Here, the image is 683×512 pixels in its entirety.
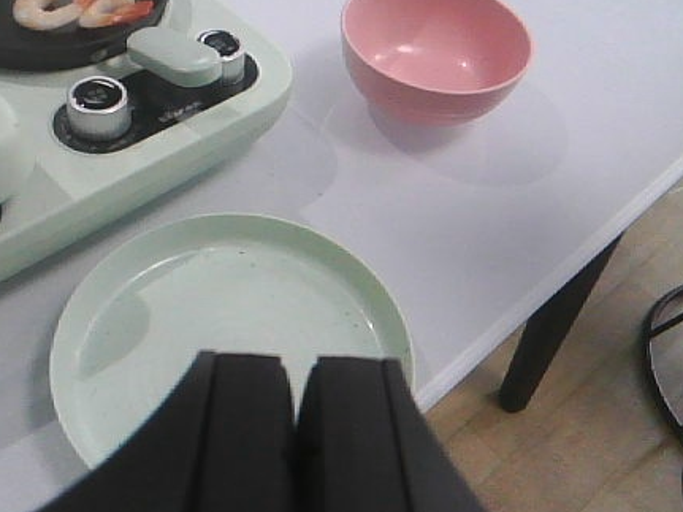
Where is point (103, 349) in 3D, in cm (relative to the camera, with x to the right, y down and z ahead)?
(-12.5, 4.9, 40.3)

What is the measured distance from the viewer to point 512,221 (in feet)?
1.701

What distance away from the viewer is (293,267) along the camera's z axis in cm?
45.7

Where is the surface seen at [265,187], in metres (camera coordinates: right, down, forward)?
(-0.050, -0.044, 0.502)

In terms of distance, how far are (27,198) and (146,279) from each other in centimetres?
7.9

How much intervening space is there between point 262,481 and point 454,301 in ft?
1.283

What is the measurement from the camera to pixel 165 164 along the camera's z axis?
429 mm

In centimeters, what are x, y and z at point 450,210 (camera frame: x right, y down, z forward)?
(7.2, -3.0, 51.6)

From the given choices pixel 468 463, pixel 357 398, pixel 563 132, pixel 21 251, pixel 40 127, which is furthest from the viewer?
pixel 468 463

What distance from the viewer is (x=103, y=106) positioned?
411 mm

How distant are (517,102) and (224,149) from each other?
0.249 meters

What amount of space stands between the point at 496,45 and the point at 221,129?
0.805 ft

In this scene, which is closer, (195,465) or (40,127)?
(195,465)

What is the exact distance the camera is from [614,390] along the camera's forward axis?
1.419 m

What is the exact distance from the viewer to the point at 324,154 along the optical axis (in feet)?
1.742

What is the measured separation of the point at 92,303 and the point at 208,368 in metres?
0.323

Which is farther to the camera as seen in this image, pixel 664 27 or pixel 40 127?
pixel 664 27

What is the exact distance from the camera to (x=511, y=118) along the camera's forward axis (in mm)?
584

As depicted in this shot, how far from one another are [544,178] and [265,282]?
22.2 cm

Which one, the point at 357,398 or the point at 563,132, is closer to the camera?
the point at 357,398

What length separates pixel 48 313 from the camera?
41.7 centimetres

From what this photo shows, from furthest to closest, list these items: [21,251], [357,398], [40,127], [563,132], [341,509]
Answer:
[563,132] > [40,127] > [21,251] > [357,398] > [341,509]

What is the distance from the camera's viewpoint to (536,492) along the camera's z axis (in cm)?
127.6
